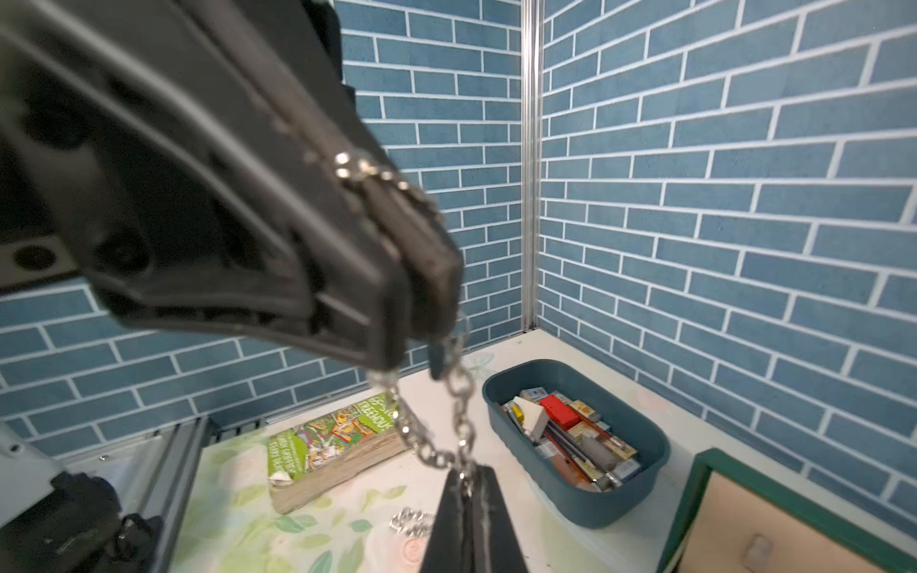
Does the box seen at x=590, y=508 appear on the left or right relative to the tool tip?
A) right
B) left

A

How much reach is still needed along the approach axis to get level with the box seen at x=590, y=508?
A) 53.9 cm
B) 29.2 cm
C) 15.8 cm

C

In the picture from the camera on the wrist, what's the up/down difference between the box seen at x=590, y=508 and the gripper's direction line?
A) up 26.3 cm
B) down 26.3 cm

B

